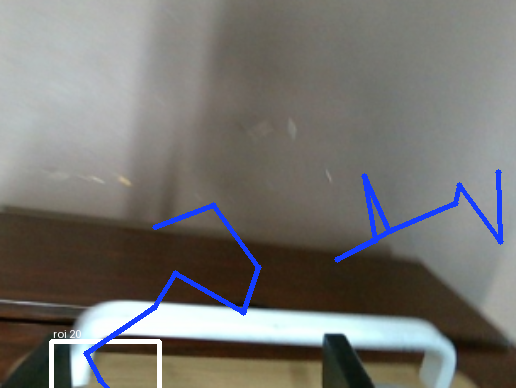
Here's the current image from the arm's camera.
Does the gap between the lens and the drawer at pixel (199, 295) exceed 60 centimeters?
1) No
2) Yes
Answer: 1
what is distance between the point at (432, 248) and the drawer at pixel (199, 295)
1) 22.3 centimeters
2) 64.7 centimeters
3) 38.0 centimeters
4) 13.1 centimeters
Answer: 1
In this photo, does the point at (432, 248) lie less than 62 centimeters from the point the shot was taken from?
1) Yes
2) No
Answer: 1
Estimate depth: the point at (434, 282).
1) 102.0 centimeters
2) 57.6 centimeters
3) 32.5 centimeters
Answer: 3
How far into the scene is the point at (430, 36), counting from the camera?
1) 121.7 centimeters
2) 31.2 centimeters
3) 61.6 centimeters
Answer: 2
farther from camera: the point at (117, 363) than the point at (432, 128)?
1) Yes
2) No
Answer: 2
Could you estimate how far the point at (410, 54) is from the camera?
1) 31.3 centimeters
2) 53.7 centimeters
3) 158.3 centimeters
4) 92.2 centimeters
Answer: 1
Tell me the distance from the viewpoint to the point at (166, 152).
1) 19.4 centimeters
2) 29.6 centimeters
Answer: 2
